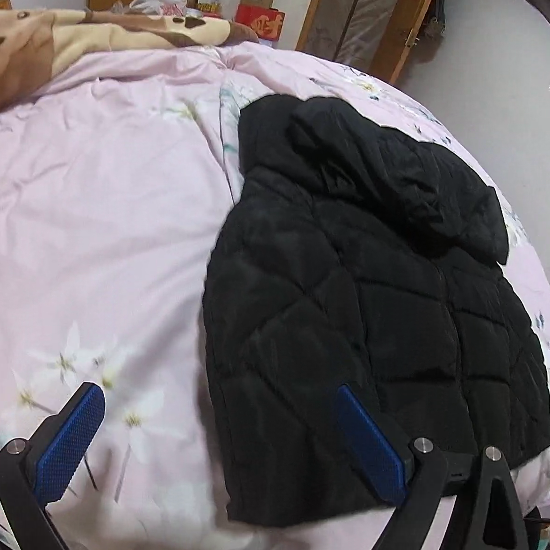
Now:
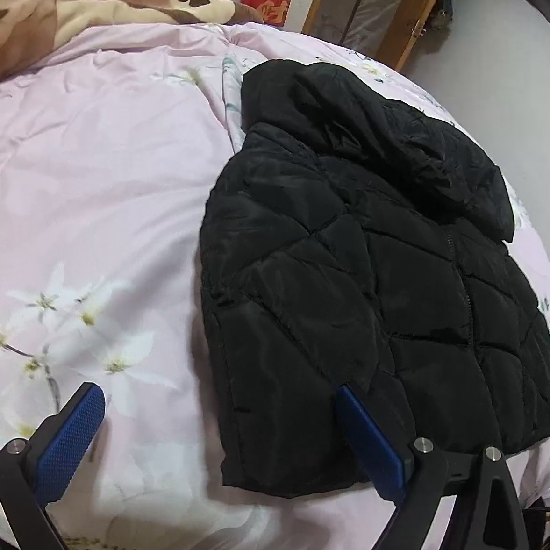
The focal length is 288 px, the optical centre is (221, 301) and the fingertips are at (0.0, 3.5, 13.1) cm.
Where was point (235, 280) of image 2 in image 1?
[235, 353]
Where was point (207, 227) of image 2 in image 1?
[210, 296]
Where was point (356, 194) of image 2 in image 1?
[349, 243]
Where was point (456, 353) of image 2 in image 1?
[441, 392]
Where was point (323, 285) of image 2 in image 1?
[314, 348]
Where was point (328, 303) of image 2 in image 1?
[318, 366]
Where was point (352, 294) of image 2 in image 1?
[341, 351]
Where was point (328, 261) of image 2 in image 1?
[320, 321]
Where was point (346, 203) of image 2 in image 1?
[339, 254]
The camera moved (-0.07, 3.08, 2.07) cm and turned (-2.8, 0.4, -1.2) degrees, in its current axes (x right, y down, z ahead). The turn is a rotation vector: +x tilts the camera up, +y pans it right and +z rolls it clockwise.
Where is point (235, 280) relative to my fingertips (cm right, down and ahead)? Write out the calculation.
In image 1: (235, 353)
Lens distortion: small
Without the rotation = (235, 353) rotated by (2.8, -0.4, 1.2) degrees = (232, 339)
Shift in y = 339 − 280 = 59 px
Pixels from centre = 339 − 301 = 38 px
Depth = (focal length × move down − pixels from centre × move ahead) / shift = (288 × 3.08 − 38 × 2.07) / 59 = (887.04 − 78.66) / 59 = 808.38 / 59 = 13.7 cm
Right of the camera = (x − centre x) × depth / focal length = (235 − 221) × 13.7 / 288 = 0.7 cm
Down from the camera = (y − centre y) × depth / focal length = (280 − 301) × 13.7 / 288 = -1.0 cm
Offset = (right, down, depth) − fingertips = (0.7, -1.0, 13.7) − (0.0, 3.5, 13.1) = (0.7, -4.5, 0.6) cm
Between the fingers? no
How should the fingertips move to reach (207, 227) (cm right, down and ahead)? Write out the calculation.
In image 1: (210, 296)
Lens distortion: small
Without the rotation = (210, 296) rotated by (2.8, -0.4, 1.2) degrees = (208, 282)
Shift in y = 282 − 227 = 55 px
Pixels from centre = 282 − 301 = -19 px
Depth = (focal length × move down − pixels from centre × move ahead) / shift = (288 × 3.08 − (-19) × 2.07) / 55 = (887.04 − (-39.33)) / 55 = 926.37 / 55 = 16.8 cm
Right of the camera = (x − centre x) × depth / focal length = (207 − 221) × 16.8 / 288 = -0.8 cm
Down from the camera = (y − centre y) × depth / focal length = (227 − 301) × 16.8 / 288 = -4.3 cm
Offset = (right, down, depth) − fingertips = (-0.8, -4.3, 16.8) − (0.0, 3.5, 13.1) = (-0.8, -7.8, 3.7) cm
Between the fingers? no
